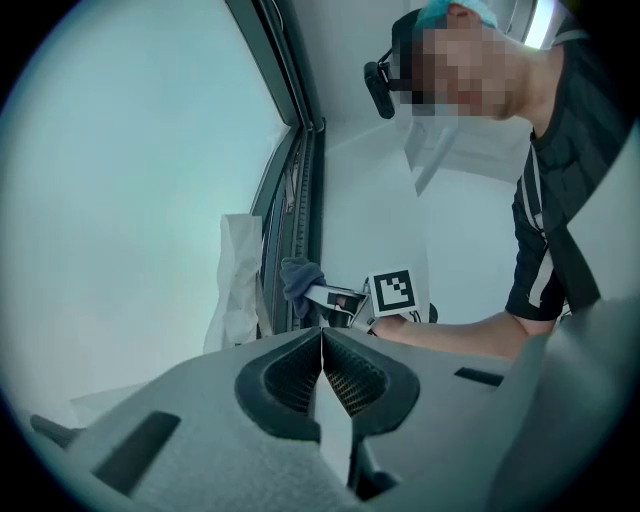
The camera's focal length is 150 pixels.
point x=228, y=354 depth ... 0.06 m
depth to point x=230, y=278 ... 0.28 m
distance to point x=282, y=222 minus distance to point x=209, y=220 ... 0.12 m
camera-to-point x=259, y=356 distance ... 0.06 m
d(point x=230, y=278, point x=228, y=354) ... 0.25 m
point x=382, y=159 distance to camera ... 0.39 m
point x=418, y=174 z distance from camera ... 1.11 m
